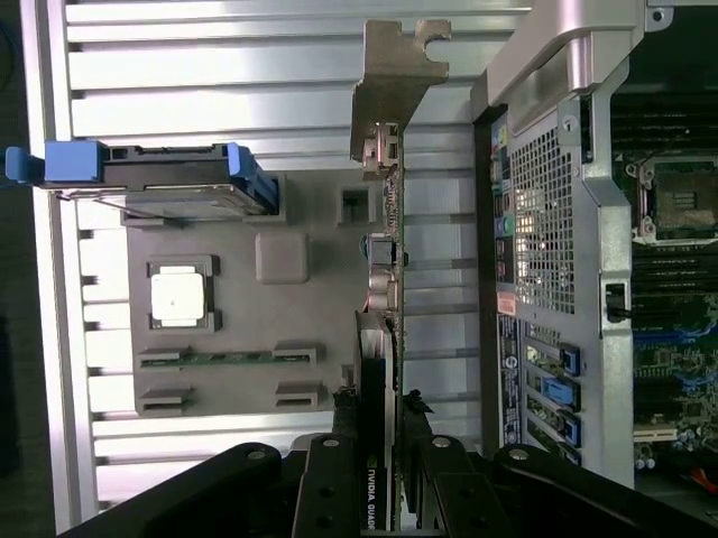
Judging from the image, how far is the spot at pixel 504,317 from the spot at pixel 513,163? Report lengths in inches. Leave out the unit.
5.0
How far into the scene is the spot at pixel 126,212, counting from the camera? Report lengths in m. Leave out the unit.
0.326
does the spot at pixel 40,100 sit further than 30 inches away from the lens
No.
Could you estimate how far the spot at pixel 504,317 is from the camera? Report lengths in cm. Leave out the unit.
37.2
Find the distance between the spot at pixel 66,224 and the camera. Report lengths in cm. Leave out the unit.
37.6
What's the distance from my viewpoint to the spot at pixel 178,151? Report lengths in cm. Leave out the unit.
22.7
